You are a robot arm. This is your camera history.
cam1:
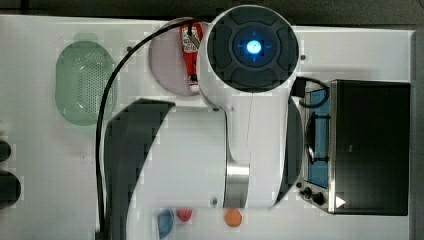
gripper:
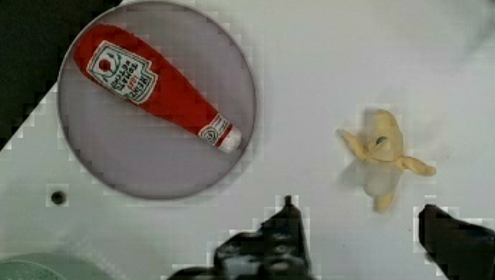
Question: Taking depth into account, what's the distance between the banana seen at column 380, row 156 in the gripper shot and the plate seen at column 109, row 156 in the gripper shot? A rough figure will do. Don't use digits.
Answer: three hundred thirty-four millimetres

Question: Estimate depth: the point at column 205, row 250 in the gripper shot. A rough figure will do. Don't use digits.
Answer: five hundred fifty-three millimetres

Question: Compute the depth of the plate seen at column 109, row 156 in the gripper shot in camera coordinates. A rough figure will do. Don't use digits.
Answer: five hundred fifty-five millimetres

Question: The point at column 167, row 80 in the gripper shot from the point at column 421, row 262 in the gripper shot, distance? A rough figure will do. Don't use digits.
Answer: three hundred seventy-nine millimetres

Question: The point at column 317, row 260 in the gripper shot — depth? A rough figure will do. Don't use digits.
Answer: five hundred forty-seven millimetres

